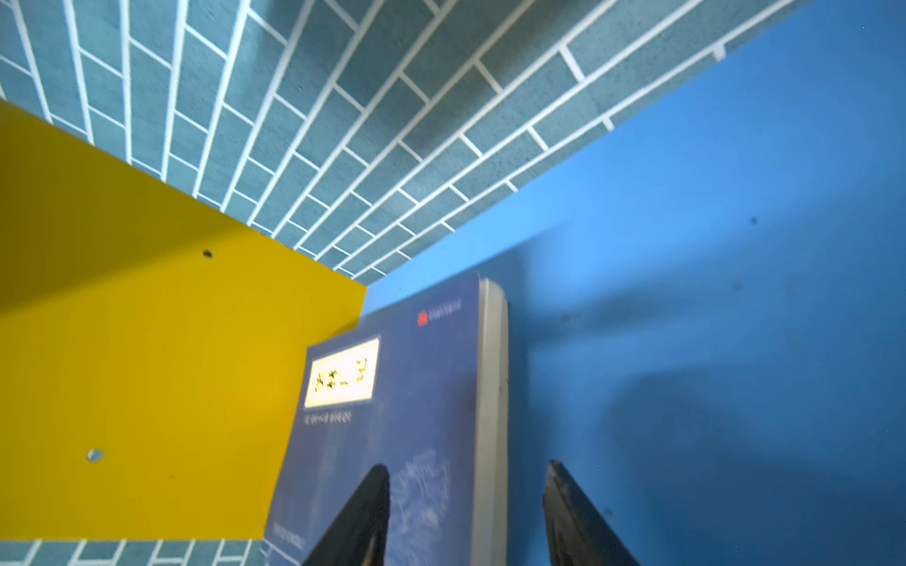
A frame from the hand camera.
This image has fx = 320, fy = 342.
Tell me how far the end effector's fingertips are from the navy softcover book @ (385, 409).
(A) 77 mm
(B) 258 mm
(C) 141 mm

A

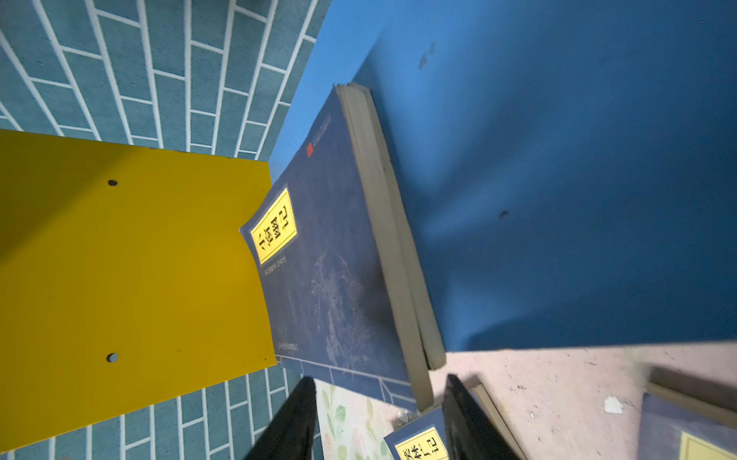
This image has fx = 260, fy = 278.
Tell me how far the end effector's fingertips are from the book @ (326, 234).
(A) 71 mm
(B) 40 mm
(C) 126 mm

A

